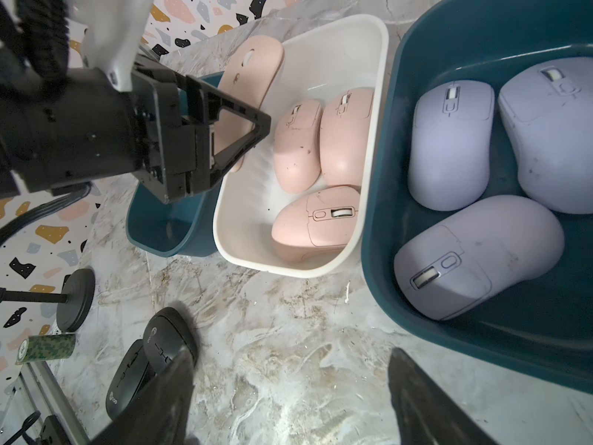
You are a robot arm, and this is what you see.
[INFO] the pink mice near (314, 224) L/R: right
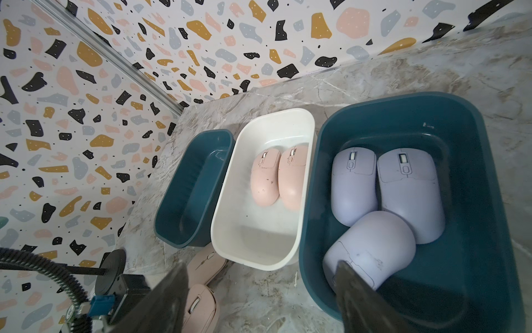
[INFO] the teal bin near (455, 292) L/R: right
